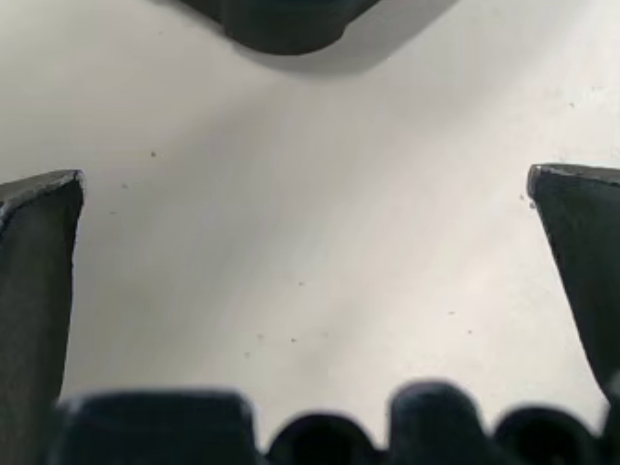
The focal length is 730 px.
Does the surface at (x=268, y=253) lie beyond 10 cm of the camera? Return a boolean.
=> True
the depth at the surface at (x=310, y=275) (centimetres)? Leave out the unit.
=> 20.4
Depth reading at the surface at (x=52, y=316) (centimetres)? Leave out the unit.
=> 8.4
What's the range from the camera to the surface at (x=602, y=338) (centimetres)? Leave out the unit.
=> 8.9
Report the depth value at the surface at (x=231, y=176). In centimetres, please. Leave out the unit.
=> 21.5
